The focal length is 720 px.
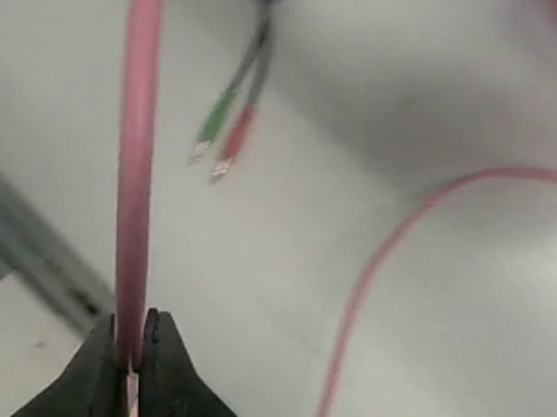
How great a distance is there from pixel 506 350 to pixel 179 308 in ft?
0.569

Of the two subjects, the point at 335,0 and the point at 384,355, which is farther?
the point at 335,0

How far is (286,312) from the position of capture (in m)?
0.400

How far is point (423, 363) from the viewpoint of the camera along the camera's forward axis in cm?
38.6

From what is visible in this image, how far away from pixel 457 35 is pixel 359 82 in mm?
57

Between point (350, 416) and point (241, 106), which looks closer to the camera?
point (350, 416)

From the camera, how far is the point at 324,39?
42.4 cm

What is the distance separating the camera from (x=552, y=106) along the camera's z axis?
0.400 m

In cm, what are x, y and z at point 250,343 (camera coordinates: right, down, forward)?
(-1.6, 7.5, 40.0)

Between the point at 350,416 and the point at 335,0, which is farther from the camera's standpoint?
the point at 335,0

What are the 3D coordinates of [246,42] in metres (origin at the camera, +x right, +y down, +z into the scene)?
(-0.020, -0.097, 0.430)

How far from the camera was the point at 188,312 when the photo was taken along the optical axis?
407mm

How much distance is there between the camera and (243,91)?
1.393 ft

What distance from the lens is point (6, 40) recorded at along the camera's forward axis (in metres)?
0.454

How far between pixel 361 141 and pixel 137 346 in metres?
0.306

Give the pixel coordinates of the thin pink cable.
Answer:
[137,124]

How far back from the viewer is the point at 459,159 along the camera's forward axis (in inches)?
15.84

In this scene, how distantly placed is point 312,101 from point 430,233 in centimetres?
9.9
